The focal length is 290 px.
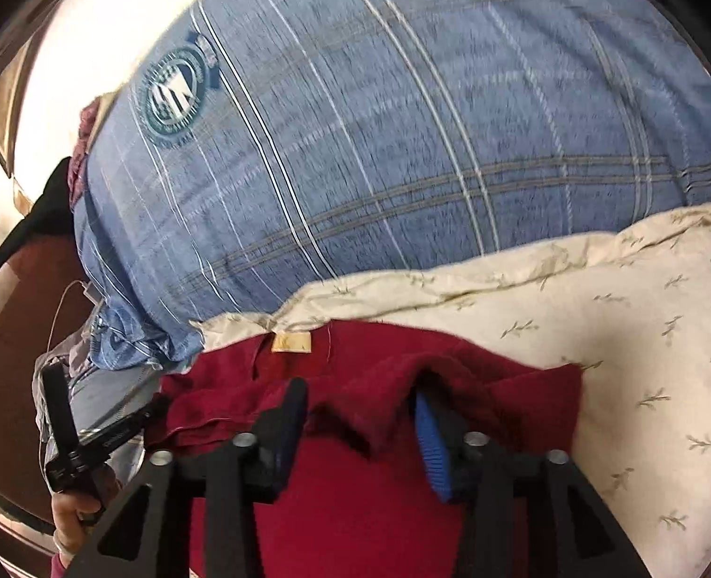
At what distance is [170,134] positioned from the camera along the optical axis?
0.264 metres

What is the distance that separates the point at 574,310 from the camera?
0.511 ft

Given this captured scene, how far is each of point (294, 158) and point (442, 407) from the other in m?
0.237

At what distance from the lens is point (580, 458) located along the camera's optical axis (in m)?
0.096

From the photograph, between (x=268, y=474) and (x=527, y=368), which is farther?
(x=527, y=368)

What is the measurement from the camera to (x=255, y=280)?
12.73 inches

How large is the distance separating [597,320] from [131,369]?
27.52 inches

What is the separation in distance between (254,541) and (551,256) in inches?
9.89

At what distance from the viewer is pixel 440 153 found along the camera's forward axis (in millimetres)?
201

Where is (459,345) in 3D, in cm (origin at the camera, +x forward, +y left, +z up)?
(18.4, -7.1, -3.8)

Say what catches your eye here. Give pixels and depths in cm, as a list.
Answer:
- label (291,342): 26.2 cm

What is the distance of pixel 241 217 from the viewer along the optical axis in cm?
28.9

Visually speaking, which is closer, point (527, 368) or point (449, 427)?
point (449, 427)

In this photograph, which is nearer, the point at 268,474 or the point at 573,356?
the point at 268,474

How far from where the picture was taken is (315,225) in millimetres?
265

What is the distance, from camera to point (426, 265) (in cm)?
25.9

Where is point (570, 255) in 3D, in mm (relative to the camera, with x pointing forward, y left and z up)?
(187, -174, 30)

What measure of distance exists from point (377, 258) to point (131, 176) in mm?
385
